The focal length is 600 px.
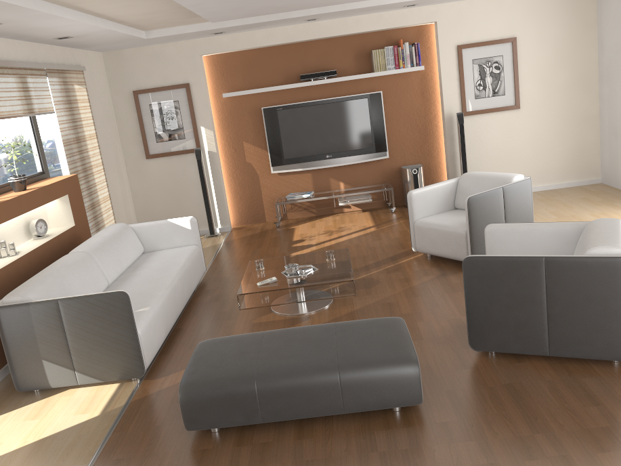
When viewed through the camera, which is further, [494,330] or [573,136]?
[573,136]

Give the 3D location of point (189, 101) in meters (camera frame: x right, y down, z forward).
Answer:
(-1.55, -1.68, 7.71)

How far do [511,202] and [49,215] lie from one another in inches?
174

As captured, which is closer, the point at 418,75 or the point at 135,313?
the point at 135,313

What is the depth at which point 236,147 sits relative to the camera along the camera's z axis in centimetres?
812

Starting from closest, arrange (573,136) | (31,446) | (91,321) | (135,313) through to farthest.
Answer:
(31,446) < (91,321) < (135,313) < (573,136)

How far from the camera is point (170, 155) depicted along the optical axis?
787 cm

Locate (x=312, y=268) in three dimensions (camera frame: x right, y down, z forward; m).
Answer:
(0.02, 0.29, 4.90)

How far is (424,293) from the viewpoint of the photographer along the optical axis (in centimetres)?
488

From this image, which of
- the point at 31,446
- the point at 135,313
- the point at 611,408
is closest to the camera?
the point at 611,408

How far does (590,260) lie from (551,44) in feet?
16.9

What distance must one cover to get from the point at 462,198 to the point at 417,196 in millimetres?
513

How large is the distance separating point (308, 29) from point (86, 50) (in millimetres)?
2685

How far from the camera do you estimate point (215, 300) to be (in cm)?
543

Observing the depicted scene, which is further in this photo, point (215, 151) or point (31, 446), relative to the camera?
point (215, 151)

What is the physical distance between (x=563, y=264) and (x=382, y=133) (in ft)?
16.0

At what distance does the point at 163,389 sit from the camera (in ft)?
12.7

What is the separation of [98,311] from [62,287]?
60 centimetres

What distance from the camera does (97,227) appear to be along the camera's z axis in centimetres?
672

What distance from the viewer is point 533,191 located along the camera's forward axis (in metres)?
7.94

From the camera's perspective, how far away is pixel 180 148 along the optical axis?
7867 millimetres

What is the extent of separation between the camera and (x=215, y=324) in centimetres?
486

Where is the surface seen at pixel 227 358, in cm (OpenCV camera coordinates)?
(-46, 70, 336)
